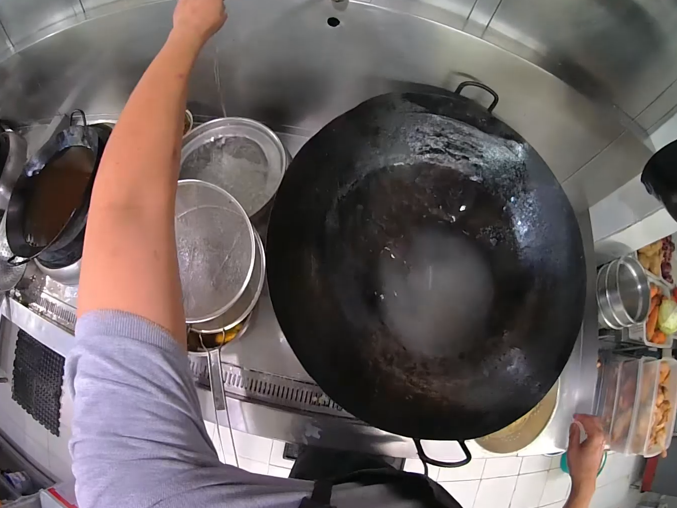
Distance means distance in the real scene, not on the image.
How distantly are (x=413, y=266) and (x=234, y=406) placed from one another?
52.2cm

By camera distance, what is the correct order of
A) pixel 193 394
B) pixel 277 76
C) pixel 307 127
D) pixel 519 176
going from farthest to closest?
pixel 307 127 → pixel 277 76 → pixel 519 176 → pixel 193 394

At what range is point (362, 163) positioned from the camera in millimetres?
634

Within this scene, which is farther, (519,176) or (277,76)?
(277,76)

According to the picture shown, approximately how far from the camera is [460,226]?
0.718 m

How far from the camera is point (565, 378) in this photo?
2.397 feet

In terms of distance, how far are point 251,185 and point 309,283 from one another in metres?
0.301

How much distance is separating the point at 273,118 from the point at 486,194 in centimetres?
66.4

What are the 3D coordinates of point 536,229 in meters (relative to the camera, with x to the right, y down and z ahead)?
(0.487, -0.067, 0.644)

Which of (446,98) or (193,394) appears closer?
(193,394)

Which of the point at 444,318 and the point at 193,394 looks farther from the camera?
the point at 444,318

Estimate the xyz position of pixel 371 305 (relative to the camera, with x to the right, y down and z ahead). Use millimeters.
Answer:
(67, 107, 628)

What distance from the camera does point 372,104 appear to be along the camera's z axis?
57.6 centimetres

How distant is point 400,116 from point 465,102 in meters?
0.154

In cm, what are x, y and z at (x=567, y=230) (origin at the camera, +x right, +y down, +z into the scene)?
(53.6, -6.3, 57.3)

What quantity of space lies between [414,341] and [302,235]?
1.050ft

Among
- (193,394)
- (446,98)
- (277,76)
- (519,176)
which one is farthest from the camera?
(277,76)

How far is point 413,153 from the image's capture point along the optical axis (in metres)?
0.665

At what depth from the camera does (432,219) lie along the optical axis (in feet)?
2.323

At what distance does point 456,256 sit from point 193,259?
1.927 ft

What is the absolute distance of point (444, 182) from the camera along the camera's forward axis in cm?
69.1

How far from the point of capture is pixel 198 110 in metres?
0.855

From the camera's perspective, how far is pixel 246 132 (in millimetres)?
710
